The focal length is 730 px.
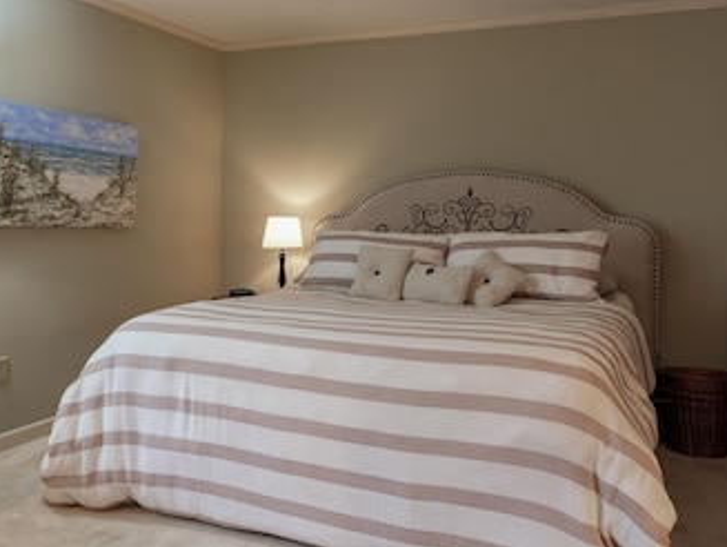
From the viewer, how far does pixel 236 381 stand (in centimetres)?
273

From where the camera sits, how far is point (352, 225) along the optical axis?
16.2 ft

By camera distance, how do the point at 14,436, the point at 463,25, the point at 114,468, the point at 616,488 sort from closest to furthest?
the point at 616,488
the point at 114,468
the point at 14,436
the point at 463,25

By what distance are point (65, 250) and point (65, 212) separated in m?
0.23

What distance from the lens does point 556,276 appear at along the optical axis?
12.9 feet

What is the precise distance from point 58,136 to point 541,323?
8.83 ft

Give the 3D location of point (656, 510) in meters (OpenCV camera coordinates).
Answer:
(0.86, 0.69, 2.22)

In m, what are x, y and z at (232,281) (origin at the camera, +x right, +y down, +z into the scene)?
(-1.00, 0.05, 5.49)

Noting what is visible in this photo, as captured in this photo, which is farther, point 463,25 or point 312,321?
point 463,25

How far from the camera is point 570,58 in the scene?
4.48 metres

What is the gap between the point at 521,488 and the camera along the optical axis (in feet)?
7.67

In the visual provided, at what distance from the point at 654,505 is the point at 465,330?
0.90 metres

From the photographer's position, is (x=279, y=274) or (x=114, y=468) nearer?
(x=114, y=468)

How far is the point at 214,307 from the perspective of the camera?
3.30 m

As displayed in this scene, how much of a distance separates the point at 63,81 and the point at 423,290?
231cm

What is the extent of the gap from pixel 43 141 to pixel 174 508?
2.08 m

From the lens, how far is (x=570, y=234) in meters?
4.09

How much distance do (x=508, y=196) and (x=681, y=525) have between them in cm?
218

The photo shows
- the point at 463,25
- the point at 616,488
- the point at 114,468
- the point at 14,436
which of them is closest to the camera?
the point at 616,488

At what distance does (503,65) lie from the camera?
463 centimetres

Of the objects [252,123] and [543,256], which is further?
[252,123]

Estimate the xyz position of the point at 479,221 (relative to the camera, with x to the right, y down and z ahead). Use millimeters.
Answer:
(722, -339, 4624)

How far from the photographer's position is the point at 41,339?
155 inches
